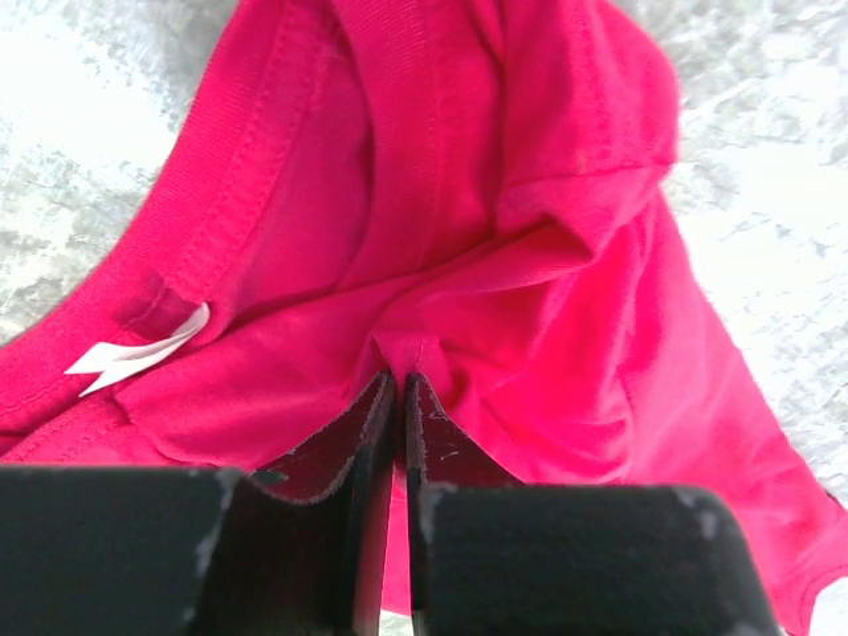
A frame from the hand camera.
The red cloth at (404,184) lies ahead of the gripper tips, along the gripper axis, by 1.5 inches.
